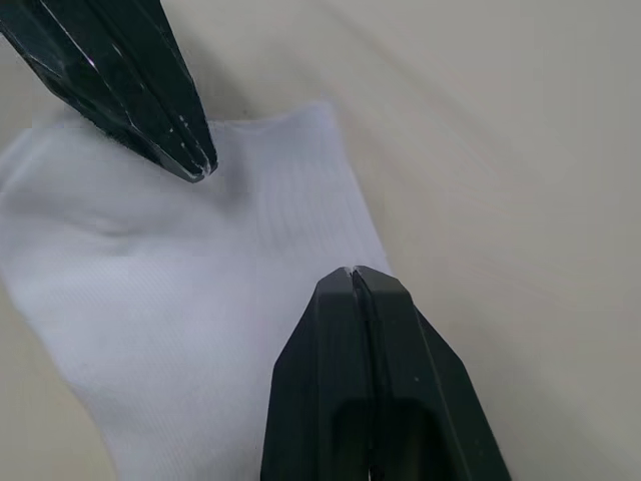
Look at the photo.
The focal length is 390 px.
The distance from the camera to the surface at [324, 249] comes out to 4.2 inches.
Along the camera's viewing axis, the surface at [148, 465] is 3.3 inches out.
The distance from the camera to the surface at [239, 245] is 4.3 inches.
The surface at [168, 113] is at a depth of 3.5 inches.
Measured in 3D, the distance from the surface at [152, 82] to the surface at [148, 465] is 3.3 inches.
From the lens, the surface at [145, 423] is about 3.5 inches away.
